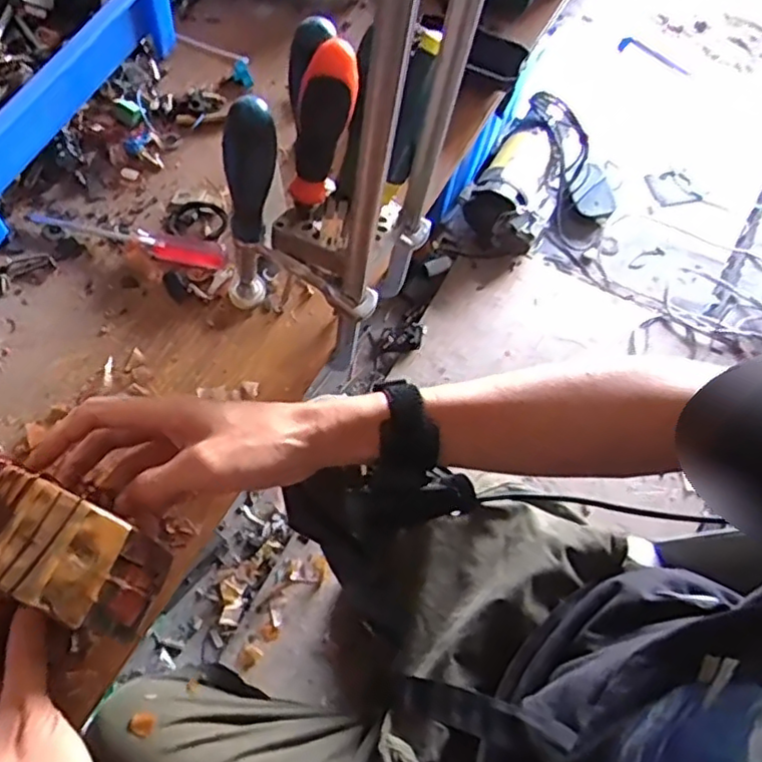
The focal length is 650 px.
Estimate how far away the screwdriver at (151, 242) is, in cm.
53.9
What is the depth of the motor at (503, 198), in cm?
140.7
